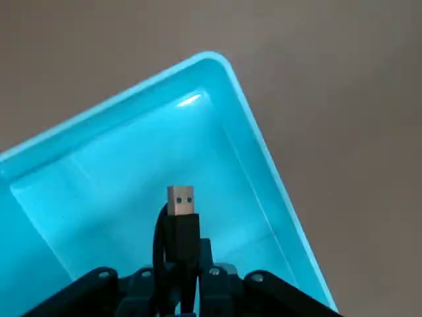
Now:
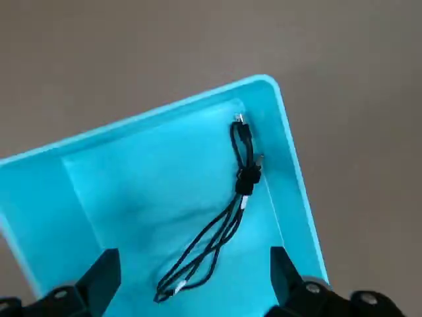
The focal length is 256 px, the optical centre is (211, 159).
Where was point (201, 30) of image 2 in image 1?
[144, 12]
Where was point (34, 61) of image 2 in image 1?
out of view
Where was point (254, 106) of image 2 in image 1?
[214, 95]
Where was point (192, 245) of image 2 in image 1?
hidden
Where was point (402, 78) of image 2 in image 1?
[394, 35]
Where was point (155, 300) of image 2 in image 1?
out of view
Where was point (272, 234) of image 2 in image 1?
[265, 238]
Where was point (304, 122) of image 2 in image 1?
[284, 104]
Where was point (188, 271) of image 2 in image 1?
hidden
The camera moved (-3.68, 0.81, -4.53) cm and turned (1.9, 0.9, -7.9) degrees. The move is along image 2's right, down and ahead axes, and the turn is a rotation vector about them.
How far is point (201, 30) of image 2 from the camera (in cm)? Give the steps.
In image 1: (144, 12)
Lens distortion: small
Corrected for the turn = (144, 12) rotated by (-1.9, -0.9, 7.9) degrees = (161, 15)
Shift in x = 161 - 201 = -40 px
Pixels from centre = 161 - 211 = -50 px
Depth = (focal length · move right - pixels from centre · move ahead) / shift = (256 · (-3.68) - (-50) · (-4.53)) / (-40) = (-942.08 - 226.5) / (-40) = -1168.58 / (-40) = 29.2 cm
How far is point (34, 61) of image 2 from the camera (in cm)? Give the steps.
In image 1: out of view, so can't triangulate
Estimated depth ≈ 28.3 cm
